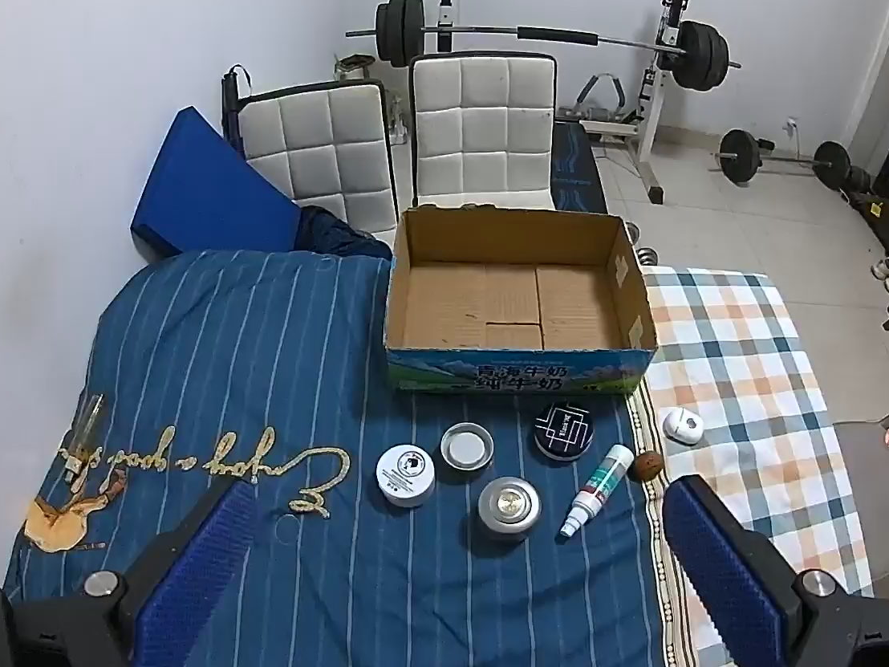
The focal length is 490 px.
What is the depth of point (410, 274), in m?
0.712
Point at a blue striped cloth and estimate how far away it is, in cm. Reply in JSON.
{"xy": [359, 622], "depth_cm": 42.8}
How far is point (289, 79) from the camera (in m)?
1.230
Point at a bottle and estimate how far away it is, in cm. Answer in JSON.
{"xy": [613, 466], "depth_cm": 52.7}
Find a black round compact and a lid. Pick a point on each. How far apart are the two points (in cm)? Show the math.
Black round compact: pixel (564, 430), depth ≈ 55.5 cm
Lid: pixel (403, 473), depth ≈ 50.8 cm
Difference in the image plane ≈ 18.5 cm
Depth difference = 55.5 - 50.8 = 4.7 cm
Total distance = sqrt(difference in the image plane^2 + depth difference^2) = sqrt(18.5^2 + 4.7^2) = 19.1 cm
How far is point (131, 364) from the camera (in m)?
0.539
